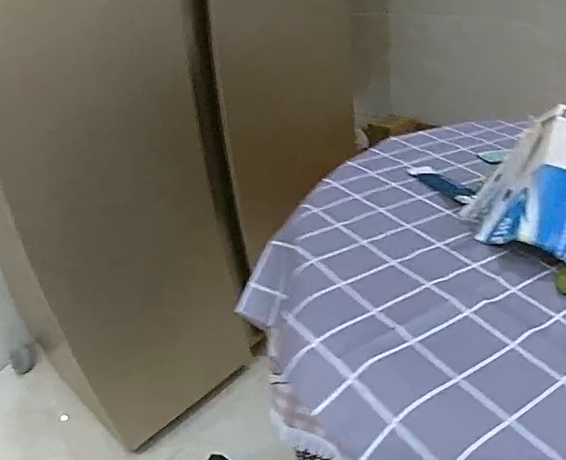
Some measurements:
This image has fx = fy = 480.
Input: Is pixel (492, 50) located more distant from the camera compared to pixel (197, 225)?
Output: Yes
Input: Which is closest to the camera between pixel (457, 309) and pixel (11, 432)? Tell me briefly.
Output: Pixel (457, 309) is closer to the camera.
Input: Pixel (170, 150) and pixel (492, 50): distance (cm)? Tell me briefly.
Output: They're about 97.3 cm apart.
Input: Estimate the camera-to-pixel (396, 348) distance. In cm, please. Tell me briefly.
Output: About 22.7 cm.
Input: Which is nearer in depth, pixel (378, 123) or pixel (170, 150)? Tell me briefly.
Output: I'd say pixel (170, 150).
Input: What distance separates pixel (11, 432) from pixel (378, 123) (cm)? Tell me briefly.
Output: About 145.5 cm apart.
